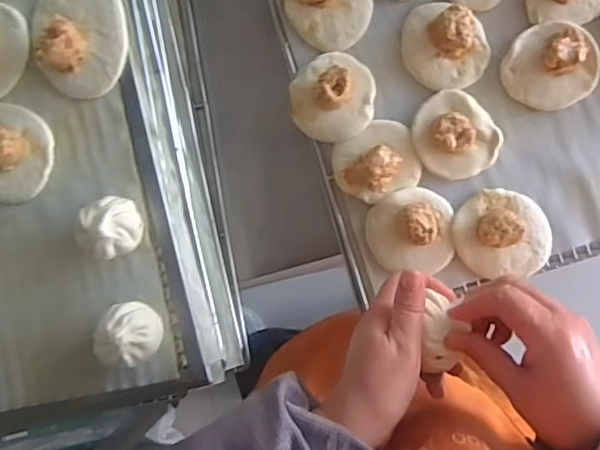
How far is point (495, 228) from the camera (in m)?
0.53
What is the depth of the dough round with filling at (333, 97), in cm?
56.5
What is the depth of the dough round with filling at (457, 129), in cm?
55.6
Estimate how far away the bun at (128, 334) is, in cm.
47.9
